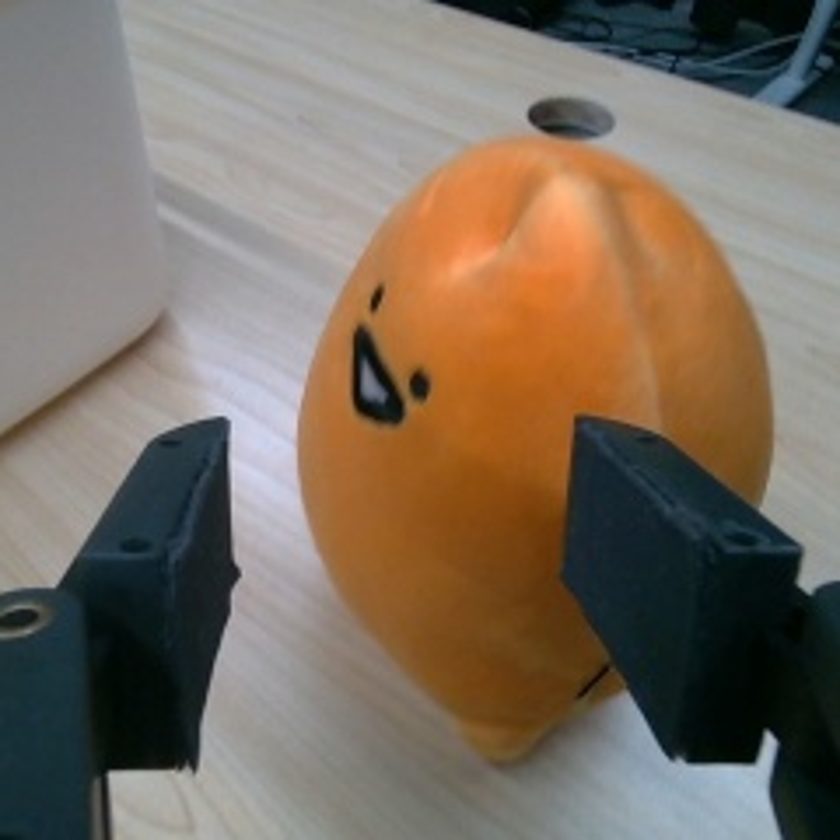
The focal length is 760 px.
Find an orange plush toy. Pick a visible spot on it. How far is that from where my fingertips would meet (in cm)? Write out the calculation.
Where the fingertips would meet: pixel (395, 464), depth ≈ 11.2 cm
Orange plush toy: pixel (540, 306), depth ≈ 13.2 cm
Ahead = object depth - fingertip depth = 13.2 - 11.2 = 2.0 cm
Right of the fingertips ≈ 2.7 cm
Down from the fingertips ≈ -2.6 cm
Total distance = √(ahead² + right² + down²) = √(2.0² + 2.7² + (-2.6)²) = 4.2 cm
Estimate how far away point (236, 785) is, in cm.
21.3
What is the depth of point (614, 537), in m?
0.09
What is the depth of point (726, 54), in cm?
188.0
